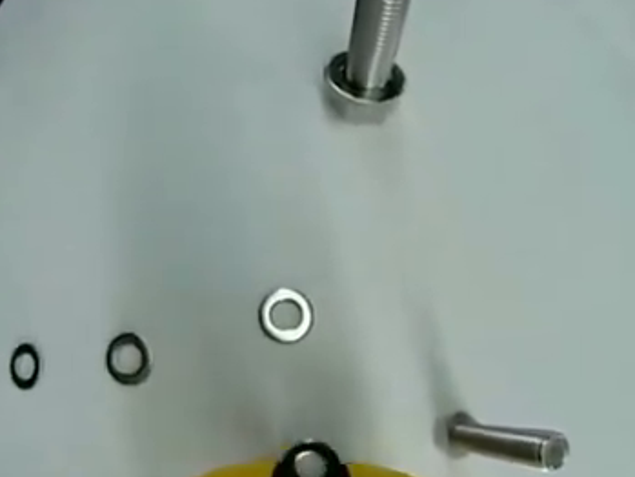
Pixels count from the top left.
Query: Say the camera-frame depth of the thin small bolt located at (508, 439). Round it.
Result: The depth is 8 cm.
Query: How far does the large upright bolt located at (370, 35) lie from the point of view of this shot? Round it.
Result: Around 13 cm.
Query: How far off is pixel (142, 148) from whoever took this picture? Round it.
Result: 16 cm, roughly.
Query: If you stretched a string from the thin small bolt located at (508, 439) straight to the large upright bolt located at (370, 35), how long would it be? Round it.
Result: The distance is about 14 cm.
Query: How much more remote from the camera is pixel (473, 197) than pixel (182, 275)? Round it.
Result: By about 2 cm.
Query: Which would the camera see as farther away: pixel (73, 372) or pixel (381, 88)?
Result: The farther one is pixel (381, 88).
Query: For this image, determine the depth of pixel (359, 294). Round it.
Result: It's about 14 cm away.
